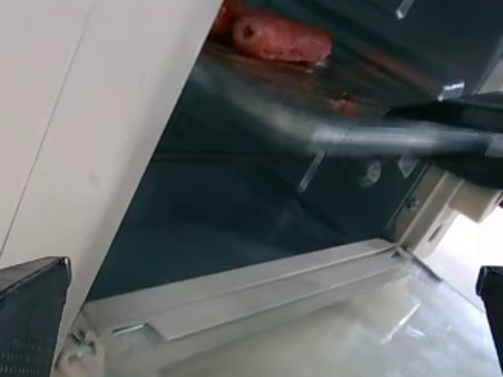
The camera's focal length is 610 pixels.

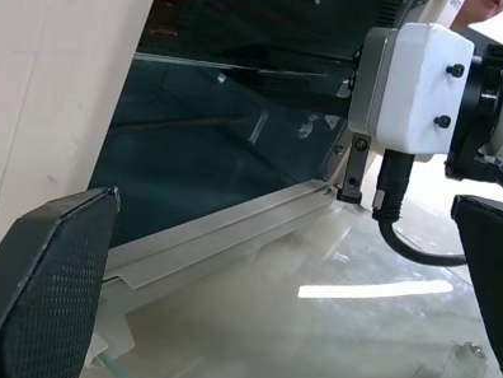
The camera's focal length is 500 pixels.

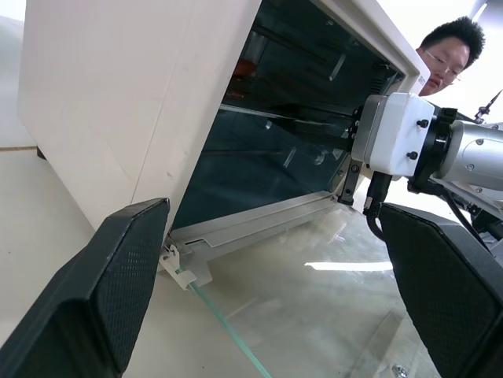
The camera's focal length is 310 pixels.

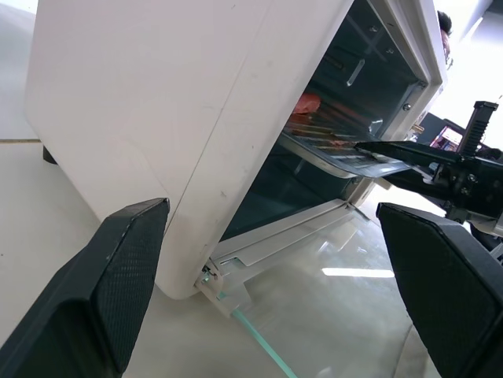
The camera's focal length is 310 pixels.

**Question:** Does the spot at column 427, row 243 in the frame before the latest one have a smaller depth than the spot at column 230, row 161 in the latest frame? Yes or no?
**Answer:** Yes

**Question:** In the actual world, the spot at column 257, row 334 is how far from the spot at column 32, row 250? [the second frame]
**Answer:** 0.229m

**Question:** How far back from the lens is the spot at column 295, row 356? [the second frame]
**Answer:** 0.281m

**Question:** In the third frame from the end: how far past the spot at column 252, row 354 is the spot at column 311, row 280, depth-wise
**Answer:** 0.076m

